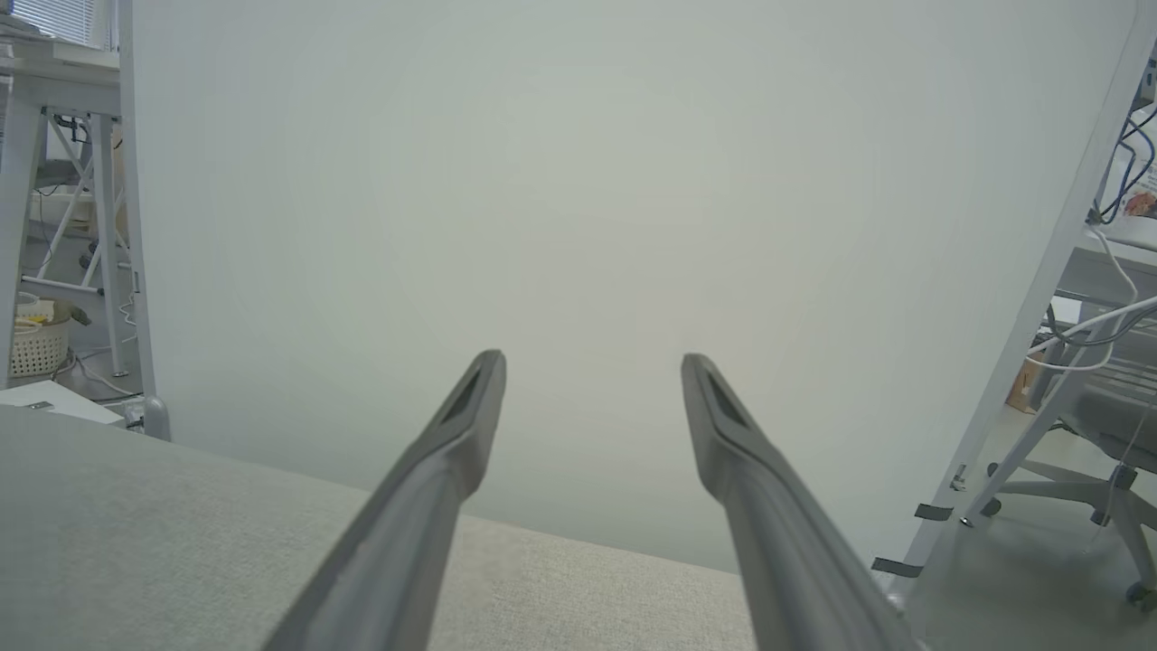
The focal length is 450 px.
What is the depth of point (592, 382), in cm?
58.8
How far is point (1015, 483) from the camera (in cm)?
127.8
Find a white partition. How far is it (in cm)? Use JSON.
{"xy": [588, 181], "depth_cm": 52.7}
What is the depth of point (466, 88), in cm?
52.7
